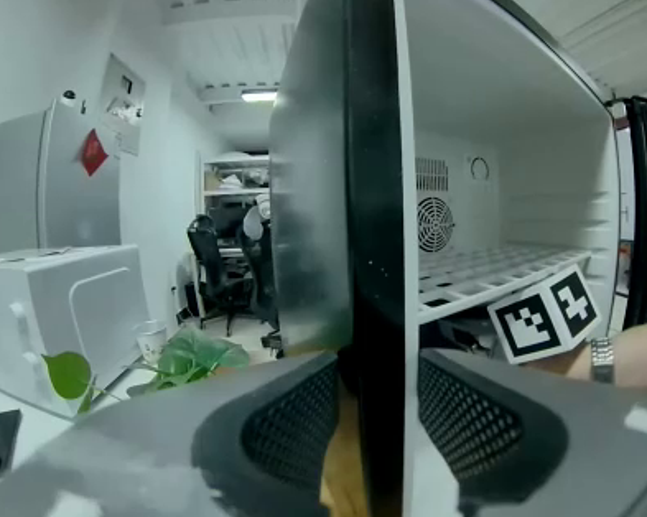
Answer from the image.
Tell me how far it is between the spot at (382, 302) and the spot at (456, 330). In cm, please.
Approximately 24.8 centimetres
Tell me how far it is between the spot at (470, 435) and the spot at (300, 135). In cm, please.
Approximately 15.2 centimetres
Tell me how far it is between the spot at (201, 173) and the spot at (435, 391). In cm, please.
Approximately 368.2 centimetres
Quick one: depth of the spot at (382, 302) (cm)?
Approximately 8.6 centimetres
